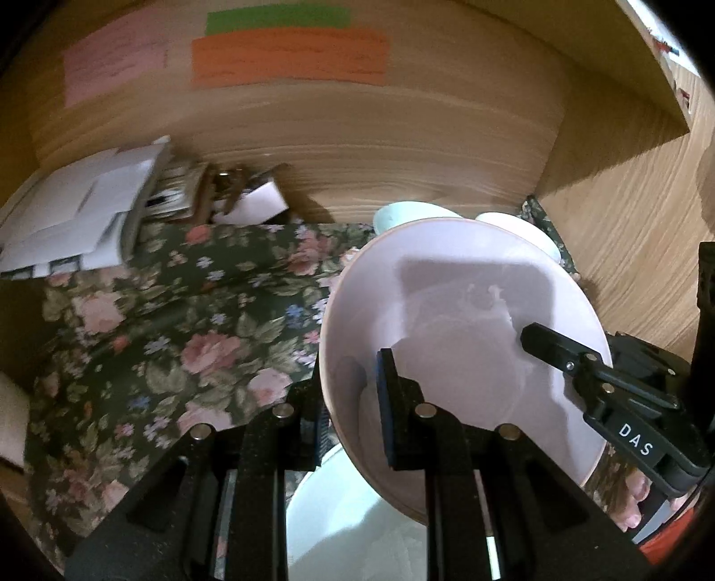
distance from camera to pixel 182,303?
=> I'd say 0.239 m.
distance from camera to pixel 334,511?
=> I'd say 0.136 m.
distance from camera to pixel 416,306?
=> I'd say 0.148 m.
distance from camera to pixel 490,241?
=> I'd say 0.145 m.
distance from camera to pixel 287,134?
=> I'd say 0.264 m.
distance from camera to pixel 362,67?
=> I'd say 0.222 m.
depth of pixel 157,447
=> Estimated at 0.153 m.
